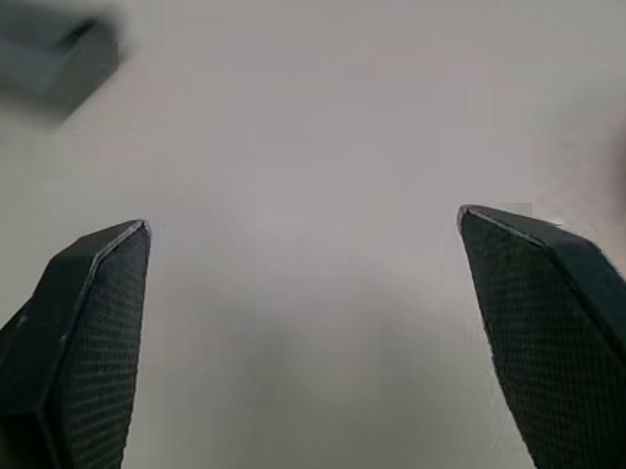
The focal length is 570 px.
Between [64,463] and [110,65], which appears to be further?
[110,65]

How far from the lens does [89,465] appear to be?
66 mm

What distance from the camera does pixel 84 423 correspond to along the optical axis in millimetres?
64

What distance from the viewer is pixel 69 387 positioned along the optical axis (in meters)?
0.060

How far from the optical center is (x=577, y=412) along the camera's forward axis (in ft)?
0.235

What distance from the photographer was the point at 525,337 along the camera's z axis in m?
0.083

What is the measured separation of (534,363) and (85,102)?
22.7cm

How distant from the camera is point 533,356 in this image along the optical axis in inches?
3.17

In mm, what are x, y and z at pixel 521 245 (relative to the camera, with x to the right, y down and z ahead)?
(29, 1, 84)

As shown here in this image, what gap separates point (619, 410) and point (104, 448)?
0.060 m

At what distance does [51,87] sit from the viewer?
0.756 feet

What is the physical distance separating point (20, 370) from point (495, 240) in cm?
7.0

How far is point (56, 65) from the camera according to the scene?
0.226 m

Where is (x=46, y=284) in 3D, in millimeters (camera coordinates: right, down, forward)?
(-33, 6, 68)

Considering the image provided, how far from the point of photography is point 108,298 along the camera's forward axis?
0.074 meters

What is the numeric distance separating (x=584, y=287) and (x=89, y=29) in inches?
9.36

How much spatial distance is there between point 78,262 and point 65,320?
0.011m

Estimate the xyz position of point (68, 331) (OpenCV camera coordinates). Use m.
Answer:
(-0.028, 0.011, 0.062)

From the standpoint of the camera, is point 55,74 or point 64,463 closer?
point 64,463
